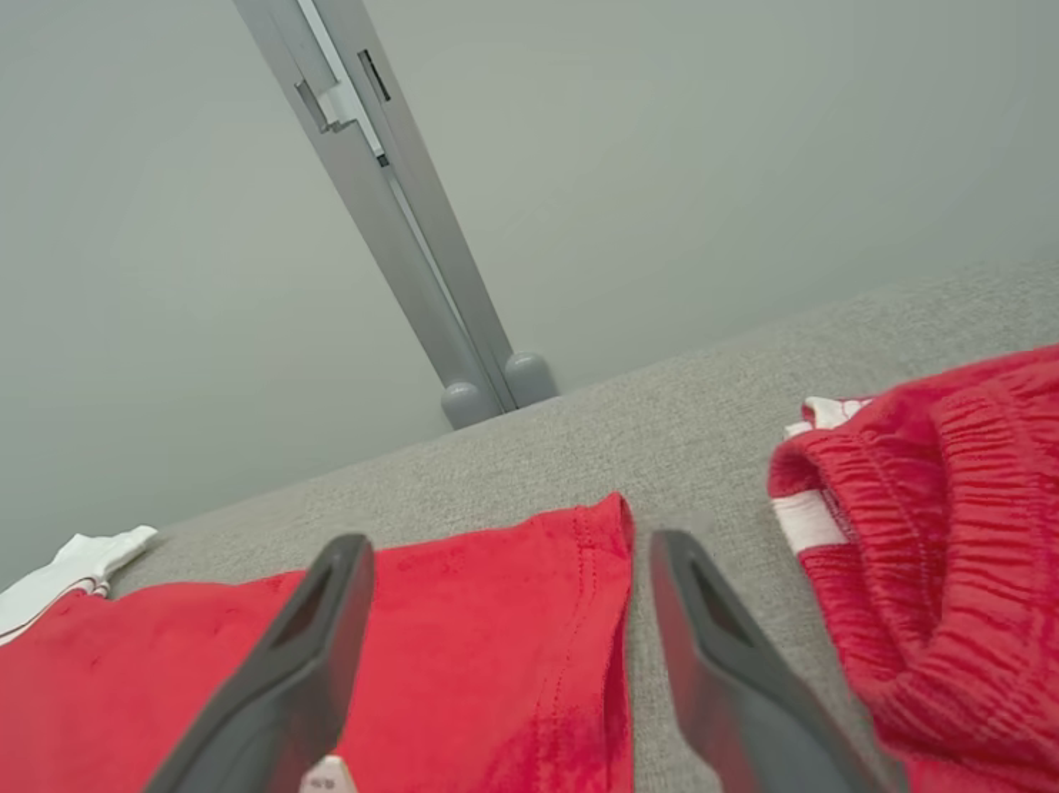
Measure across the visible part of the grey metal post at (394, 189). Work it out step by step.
Actual size ≈ 6.4 cm
Endpoints: (348, 213), (434, 169)
Size in pixels = √((434 − 348)² + (213 − 169)²) = 97 px
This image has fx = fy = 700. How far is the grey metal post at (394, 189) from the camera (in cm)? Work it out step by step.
Depth = focal length × actual size / size in pixels = 700 × 6.4 / 97 = 46.2 cm
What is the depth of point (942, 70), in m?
0.388
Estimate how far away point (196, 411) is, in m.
0.564
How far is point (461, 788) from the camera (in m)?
0.168
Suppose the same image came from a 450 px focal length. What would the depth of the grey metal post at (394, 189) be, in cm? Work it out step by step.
Depth = focal length × actual size / size in pixels = 450 × 6.4 / 97 = 29.7 cm
